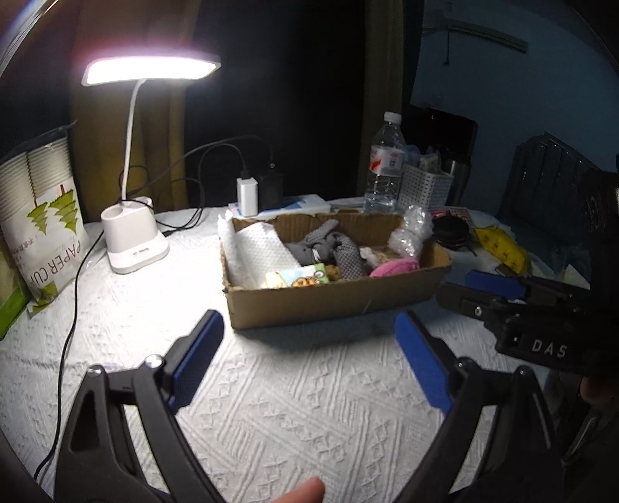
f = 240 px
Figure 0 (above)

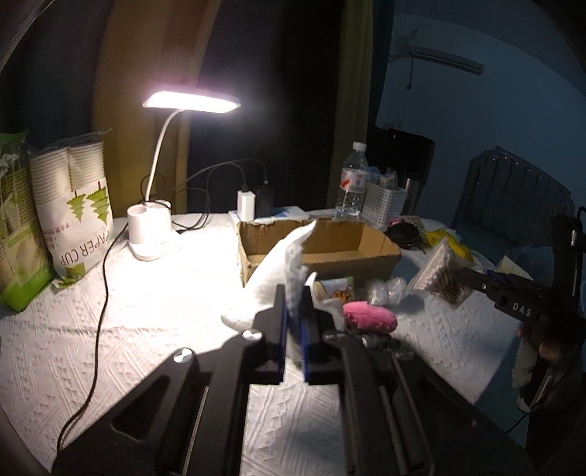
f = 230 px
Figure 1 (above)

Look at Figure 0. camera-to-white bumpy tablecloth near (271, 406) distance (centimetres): 16.5
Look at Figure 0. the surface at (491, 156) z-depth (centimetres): 144.9
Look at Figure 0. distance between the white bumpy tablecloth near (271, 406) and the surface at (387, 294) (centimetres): 16.2
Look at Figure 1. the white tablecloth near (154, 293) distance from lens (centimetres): 27.3
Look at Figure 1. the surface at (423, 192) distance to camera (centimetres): 190.5
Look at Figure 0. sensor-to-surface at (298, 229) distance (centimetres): 31.6
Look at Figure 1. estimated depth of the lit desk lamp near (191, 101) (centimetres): 23.1
